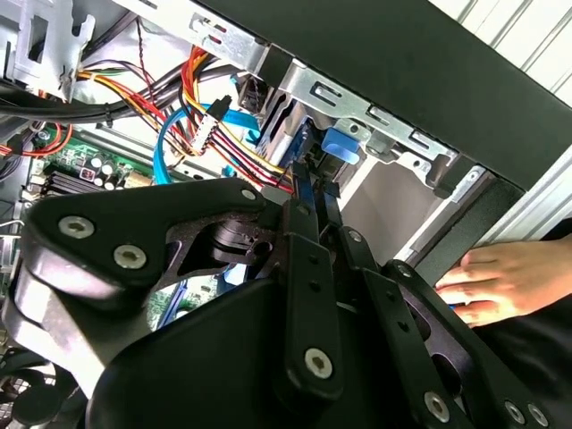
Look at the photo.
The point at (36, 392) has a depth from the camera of 33 cm.
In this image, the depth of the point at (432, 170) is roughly 16 cm.
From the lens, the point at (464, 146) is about 14 cm away.
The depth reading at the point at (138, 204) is 8 cm.
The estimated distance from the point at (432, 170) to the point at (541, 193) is 30 cm.
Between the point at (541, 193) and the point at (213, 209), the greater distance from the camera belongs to the point at (541, 193).
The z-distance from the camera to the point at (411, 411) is 6 cm.
